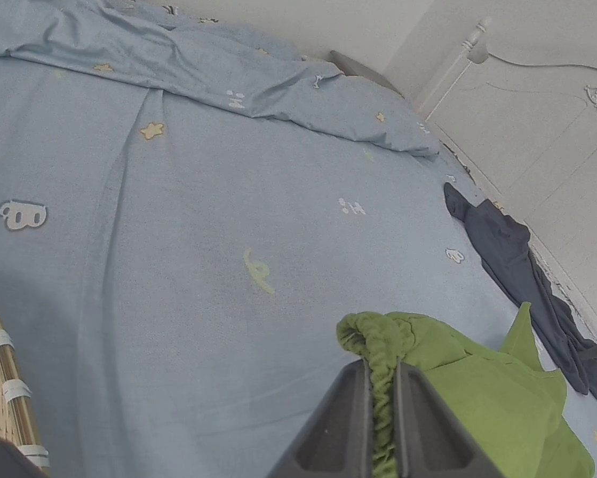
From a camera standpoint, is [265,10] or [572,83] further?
[265,10]

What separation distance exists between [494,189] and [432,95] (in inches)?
22.89

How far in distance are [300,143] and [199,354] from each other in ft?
1.279

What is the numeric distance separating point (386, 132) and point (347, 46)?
43.18 inches

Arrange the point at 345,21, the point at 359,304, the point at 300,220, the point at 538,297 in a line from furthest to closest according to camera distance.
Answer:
the point at 345,21
the point at 538,297
the point at 300,220
the point at 359,304

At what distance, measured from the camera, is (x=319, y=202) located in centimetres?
40.1

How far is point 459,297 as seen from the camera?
0.386 metres

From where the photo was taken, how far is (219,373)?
20.8 cm

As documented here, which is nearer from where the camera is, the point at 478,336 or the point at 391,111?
the point at 478,336

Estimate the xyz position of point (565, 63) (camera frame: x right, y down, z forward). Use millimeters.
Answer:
(896, -635, 557)

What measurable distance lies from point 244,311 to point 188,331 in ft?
0.168

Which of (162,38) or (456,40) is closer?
(162,38)

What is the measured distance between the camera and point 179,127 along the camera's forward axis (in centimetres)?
37.6

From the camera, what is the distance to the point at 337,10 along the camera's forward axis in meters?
1.193

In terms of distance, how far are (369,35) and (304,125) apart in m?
1.282

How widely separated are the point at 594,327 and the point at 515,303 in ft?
1.579

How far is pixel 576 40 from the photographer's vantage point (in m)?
0.500

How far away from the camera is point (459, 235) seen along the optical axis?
0.528m

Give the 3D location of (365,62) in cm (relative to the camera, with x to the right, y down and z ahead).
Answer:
(35.2, -107.4, 146.5)

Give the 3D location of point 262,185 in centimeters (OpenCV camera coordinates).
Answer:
(-4.9, -7.0, 37.3)

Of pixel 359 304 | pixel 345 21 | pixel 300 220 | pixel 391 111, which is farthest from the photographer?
pixel 345 21

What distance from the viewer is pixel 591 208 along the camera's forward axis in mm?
538

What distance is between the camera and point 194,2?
1.050 metres
